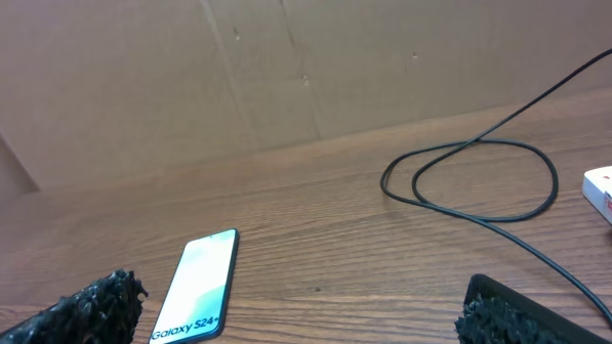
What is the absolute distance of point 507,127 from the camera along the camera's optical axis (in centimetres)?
48.5

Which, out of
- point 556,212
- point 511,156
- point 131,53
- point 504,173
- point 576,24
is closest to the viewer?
point 556,212

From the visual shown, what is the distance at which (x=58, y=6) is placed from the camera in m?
0.636

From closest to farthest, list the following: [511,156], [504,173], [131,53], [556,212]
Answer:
[556,212]
[504,173]
[511,156]
[131,53]

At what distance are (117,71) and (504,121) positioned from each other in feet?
2.368

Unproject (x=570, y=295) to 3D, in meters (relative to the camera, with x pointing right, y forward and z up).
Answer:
(0.200, 0.249, -0.093)

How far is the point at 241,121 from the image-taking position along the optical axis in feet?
2.206

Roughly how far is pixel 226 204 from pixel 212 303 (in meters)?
0.212

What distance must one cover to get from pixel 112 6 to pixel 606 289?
0.798 m

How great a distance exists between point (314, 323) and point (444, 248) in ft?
0.473

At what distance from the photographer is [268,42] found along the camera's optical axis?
585 mm

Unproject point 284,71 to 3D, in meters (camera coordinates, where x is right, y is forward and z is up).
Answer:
(-0.039, 0.604, 0.184)

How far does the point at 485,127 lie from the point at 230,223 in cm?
40.9

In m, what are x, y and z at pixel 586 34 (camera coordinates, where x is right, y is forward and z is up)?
(0.413, 0.483, 0.203)

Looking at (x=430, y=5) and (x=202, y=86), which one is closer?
(x=430, y=5)

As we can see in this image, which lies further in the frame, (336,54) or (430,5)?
(336,54)

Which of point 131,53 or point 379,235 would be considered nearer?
point 379,235

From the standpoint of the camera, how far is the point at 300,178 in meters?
0.536

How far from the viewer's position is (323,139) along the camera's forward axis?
25.64 inches

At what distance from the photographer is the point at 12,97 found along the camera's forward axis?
76.7 centimetres

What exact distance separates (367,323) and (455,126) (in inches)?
14.90

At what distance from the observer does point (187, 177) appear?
685 mm

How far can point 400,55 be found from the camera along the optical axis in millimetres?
551
